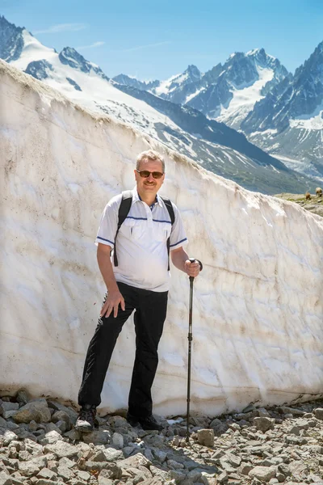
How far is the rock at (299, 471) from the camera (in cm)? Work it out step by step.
Edge pixels: (298, 461), (298, 481)
Actual size ≈ 26.3 cm
Apparent size = 481 - 461 = 20 px
Focal length ≈ 540 px
Distance = focal length · actual size / apparent size = 540 · 26.3 / 20 = 710.1 cm
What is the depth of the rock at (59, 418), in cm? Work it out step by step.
Edge pixels: (51, 416), (70, 426)
Actual size ≈ 27.8 cm
Apparent size = √((70 - 51)² + (426 - 416)²) = 21 px
Distance = focal length · actual size / apparent size = 540 · 27.8 / 21 = 714.9 cm
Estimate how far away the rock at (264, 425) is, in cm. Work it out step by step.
Edge pixels: (252, 423), (274, 423)
Actual size ≈ 35.3 cm
Apparent size = 274 - 252 = 22 px
Distance = focal length · actual size / apparent size = 540 · 35.3 / 22 = 866.5 cm
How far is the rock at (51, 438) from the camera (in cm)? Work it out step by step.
Edge pixels: (40, 442), (60, 433)
Actual size ≈ 25.5 cm
Apparent size = √((60 - 40)² + (442 - 433)²) = 22 px
Distance = focal length · actual size / apparent size = 540 · 25.5 / 22 = 625.9 cm
